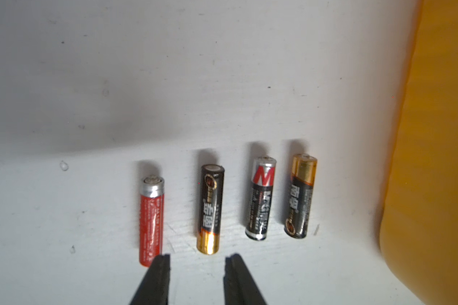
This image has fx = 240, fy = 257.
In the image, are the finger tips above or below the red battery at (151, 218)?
Below
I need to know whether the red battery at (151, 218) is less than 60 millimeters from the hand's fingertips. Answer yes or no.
Yes
